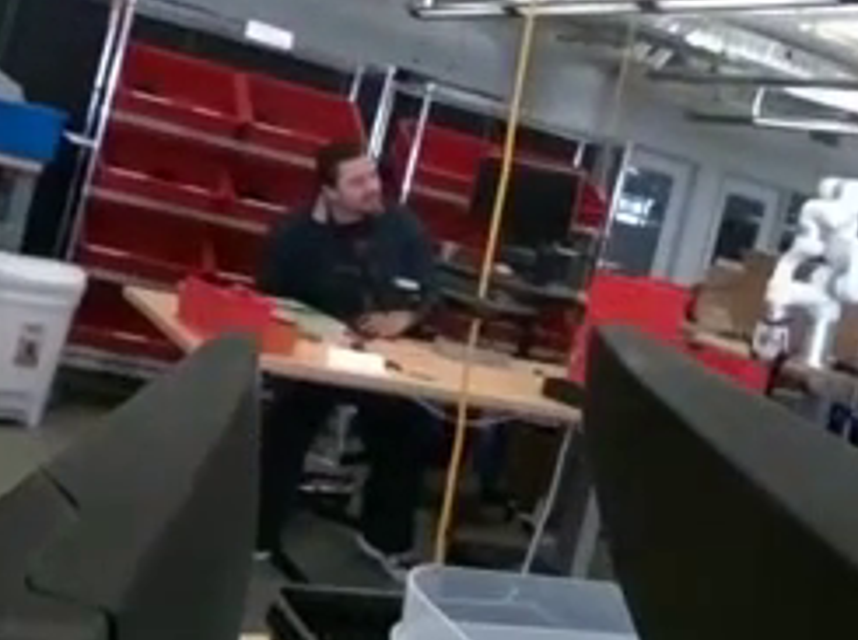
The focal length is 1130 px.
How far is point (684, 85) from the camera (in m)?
5.332
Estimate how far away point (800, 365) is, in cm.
326.7
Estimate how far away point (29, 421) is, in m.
3.817
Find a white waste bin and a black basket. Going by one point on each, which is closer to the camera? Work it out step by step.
White waste bin: pixel (29, 292), depth ≈ 376.3 cm
Black basket: pixel (330, 624), depth ≈ 51.6 cm
Depths: 51.6 < 376.3
Closer to the camera: black basket
